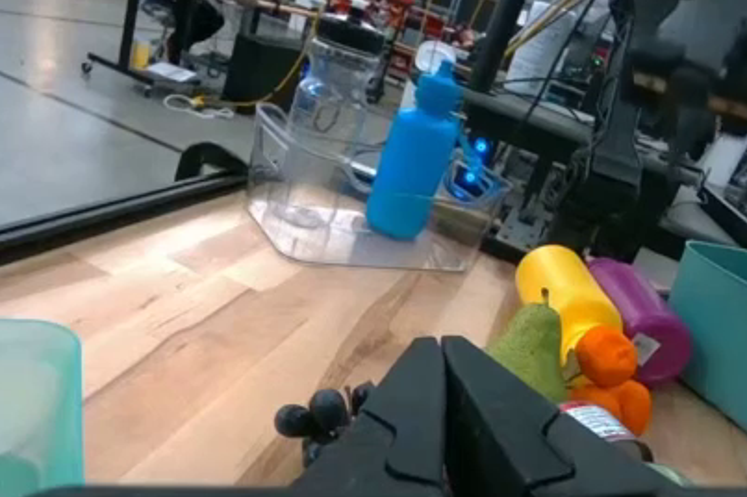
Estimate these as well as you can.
Prompt: If you cut the photo vertically between the blue bottle at (x=425, y=128) and the yellow bottle at (x=553, y=269), would the yellow bottle at (x=553, y=269) be on the left-hand piece?
Response: no

Prompt: If I tell you to grab whichever is farther right in the image, which do you take, the yellow bottle at (x=553, y=269) or the blue bottle at (x=425, y=128)?
Response: the yellow bottle

